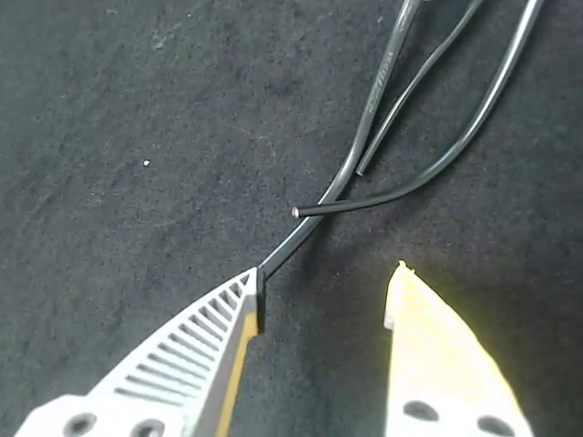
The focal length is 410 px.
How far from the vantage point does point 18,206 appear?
0.18 meters

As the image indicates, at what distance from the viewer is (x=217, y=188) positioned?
0.16 m

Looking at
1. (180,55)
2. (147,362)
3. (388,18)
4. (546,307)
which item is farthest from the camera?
(180,55)

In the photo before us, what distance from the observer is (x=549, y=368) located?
121 mm

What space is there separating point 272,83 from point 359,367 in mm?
106

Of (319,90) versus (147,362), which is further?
(319,90)

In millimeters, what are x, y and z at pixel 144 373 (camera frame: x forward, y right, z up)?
(87, -29, -34)

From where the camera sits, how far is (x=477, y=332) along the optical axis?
0.13 m

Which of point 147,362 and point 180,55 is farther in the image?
point 180,55

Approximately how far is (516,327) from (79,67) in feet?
0.64

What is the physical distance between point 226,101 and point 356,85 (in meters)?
0.05

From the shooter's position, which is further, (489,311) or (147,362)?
(489,311)

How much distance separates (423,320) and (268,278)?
2.34 inches

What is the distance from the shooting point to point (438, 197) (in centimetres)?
13.6

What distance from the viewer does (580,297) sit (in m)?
0.12

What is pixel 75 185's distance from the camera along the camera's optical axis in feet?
0.58

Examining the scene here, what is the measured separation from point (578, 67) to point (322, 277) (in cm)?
10.5

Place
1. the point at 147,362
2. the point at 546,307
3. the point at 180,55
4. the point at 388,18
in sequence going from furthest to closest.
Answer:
1. the point at 180,55
2. the point at 388,18
3. the point at 546,307
4. the point at 147,362

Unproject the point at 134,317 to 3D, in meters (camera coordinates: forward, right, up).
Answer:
(0.160, -0.057, -0.040)

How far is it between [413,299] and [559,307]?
0.164ft

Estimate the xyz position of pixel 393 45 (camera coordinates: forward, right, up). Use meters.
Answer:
(0.139, 0.038, 0.056)

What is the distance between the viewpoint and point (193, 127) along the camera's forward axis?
6.44 inches

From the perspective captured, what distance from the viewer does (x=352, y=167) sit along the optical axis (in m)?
0.14
